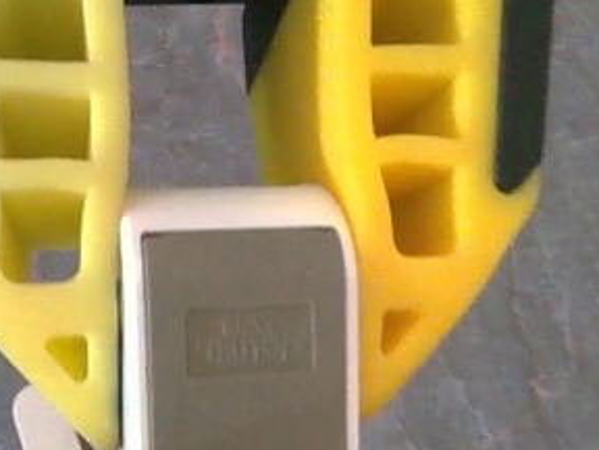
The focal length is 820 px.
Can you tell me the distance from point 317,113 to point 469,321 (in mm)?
327

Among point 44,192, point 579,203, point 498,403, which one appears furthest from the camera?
point 579,203

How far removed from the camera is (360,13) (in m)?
0.10

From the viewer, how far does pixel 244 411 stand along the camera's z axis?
0.304 ft

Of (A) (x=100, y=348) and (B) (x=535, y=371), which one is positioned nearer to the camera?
(A) (x=100, y=348)

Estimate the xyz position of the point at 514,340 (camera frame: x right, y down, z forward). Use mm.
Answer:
(102, 57, 410)

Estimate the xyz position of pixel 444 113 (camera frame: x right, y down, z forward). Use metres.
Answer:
(0.017, -0.013, 0.104)

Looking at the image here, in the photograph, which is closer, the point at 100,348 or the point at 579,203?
the point at 100,348

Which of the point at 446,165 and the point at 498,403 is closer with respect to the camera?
the point at 446,165

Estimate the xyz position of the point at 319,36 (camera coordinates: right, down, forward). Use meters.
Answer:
(0.002, -0.022, 0.100)

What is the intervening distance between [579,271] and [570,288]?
1.2cm

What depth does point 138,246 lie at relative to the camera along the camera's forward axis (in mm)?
90

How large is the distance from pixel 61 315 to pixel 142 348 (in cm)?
1.1

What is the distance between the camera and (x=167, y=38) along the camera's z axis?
0.51m

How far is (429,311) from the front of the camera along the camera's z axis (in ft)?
0.34

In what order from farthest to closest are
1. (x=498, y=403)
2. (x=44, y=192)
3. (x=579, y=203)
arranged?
1. (x=579, y=203)
2. (x=498, y=403)
3. (x=44, y=192)

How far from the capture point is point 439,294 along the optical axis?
0.10 meters

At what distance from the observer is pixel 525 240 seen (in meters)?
0.45

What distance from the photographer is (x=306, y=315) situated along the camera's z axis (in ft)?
0.31

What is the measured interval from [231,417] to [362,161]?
3.4 cm

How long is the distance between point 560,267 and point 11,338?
0.39 m

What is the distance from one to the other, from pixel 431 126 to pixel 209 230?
0.03 metres

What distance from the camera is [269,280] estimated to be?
0.10 meters
